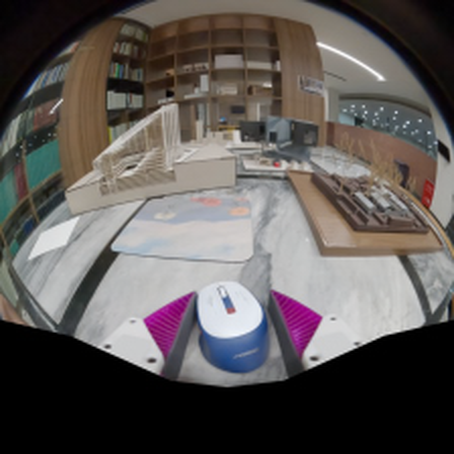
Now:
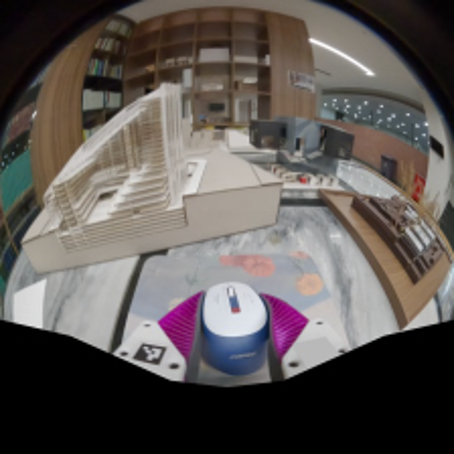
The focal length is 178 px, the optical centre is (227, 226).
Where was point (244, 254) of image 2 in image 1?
[206, 197]
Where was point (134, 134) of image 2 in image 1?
[150, 132]
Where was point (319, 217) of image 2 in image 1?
[274, 185]
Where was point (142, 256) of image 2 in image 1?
[148, 199]
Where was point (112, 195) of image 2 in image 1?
[134, 166]
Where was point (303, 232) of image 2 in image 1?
[253, 190]
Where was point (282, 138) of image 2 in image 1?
[261, 134]
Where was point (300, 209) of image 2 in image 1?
[262, 181]
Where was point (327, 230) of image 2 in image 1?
[275, 191]
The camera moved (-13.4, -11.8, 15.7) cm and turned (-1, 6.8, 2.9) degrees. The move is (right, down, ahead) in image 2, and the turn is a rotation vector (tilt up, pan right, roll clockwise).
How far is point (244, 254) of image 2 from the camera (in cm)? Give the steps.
Same point in image 1: (206, 197)
Lens distortion: small
Without the rotation = (206, 197) rotated by (1, -6.8, -2.9) degrees = (183, 195)
Parallax in x = 183 - 244 = -61 px
Pixels from centre = 183 - 227 = -44 px
Depth = (focal length * move right - pixels from centre * move ahead) / parallax = (178 * (-13.4) - (-44) * 15.7) / (-61) = (-2385.2 - (-690.8)) / (-61) = -1694.4 / (-61) = 27.8 cm
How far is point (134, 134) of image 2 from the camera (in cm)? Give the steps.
Same point in image 1: (150, 132)
Lens distortion: too large to triangulate
Estimated depth: about 24.5 cm
